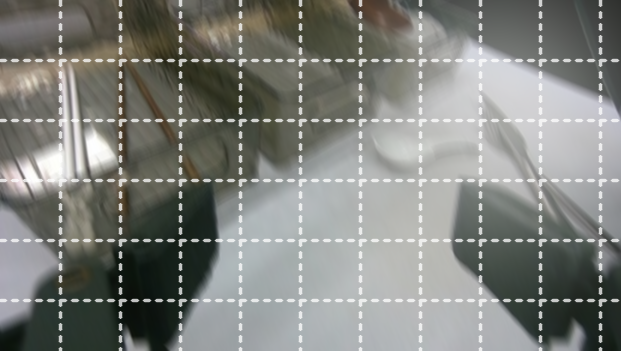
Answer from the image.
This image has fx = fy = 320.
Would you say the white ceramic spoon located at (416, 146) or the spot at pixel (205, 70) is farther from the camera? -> the white ceramic spoon located at (416, 146)
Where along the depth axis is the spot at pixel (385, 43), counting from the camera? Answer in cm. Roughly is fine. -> 35 cm
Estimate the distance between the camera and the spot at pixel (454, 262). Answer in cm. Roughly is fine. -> 25 cm
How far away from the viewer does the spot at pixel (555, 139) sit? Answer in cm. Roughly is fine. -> 39 cm
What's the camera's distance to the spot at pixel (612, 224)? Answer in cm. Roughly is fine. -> 30 cm
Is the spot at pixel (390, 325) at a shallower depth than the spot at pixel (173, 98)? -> yes
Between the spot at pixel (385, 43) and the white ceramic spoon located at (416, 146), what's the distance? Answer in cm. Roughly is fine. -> 12 cm
